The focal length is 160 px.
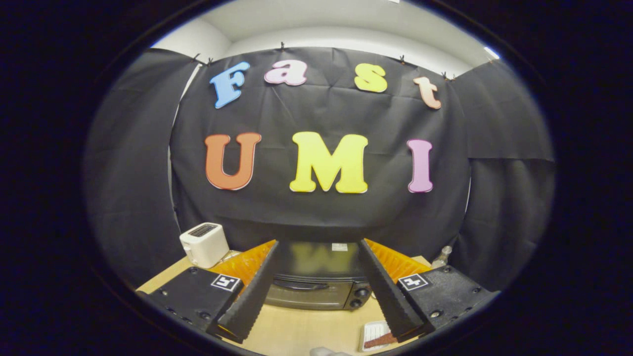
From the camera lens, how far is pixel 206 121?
0.660 metres

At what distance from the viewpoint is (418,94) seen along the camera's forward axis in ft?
2.195

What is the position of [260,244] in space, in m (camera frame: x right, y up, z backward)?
(-0.294, -0.353, -0.674)

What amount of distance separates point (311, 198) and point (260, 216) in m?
0.257

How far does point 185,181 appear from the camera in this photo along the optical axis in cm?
63.1

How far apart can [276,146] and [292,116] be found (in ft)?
0.584

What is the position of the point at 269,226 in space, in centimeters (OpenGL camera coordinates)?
(-23.5, -24.4, -67.7)

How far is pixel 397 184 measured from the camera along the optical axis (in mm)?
691

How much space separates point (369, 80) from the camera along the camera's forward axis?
67.8 centimetres

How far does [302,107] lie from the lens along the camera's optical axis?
688mm

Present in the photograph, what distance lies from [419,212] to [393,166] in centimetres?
31.0

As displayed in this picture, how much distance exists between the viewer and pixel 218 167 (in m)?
0.669

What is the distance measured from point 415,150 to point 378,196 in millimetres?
327

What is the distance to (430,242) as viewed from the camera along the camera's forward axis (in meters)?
0.689

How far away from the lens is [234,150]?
0.680m

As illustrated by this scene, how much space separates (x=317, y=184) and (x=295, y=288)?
0.502 m

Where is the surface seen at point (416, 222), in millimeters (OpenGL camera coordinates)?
(496, -253, -695)

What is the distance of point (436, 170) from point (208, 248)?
114.3 centimetres
